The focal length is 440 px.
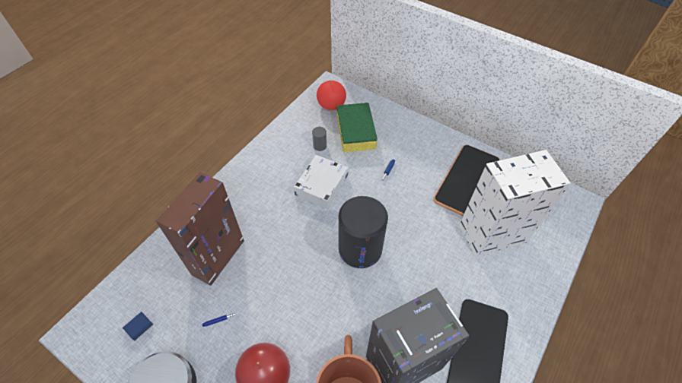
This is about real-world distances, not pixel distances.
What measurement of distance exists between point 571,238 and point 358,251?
379 mm

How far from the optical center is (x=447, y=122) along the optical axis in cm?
94.8

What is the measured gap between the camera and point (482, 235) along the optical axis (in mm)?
684

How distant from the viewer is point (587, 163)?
2.677 feet

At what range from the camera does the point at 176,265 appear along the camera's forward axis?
2.350 ft

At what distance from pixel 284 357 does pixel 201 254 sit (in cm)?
18.8

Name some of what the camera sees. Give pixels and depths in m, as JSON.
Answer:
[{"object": "block", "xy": [138, 326], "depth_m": 0.644}, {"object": "can", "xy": [361, 231], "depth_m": 0.629}, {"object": "box", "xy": [321, 182], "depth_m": 0.782}, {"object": "sponge", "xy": [356, 127], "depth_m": 0.854}]

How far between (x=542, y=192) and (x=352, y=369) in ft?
1.159

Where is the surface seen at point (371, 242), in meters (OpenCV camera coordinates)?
(0.046, 0.076, 0.643)

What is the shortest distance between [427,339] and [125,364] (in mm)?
436

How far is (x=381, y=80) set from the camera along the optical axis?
97.2 cm

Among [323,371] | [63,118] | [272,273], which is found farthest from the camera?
[63,118]

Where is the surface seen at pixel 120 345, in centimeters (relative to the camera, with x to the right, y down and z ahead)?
(-32.5, 22.7, 64.2)

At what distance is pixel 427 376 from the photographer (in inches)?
23.74

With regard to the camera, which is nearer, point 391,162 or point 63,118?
point 391,162

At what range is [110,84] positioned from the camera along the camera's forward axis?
225.2cm

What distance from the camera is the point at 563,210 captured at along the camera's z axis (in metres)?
0.782

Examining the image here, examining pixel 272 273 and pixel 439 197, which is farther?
pixel 439 197
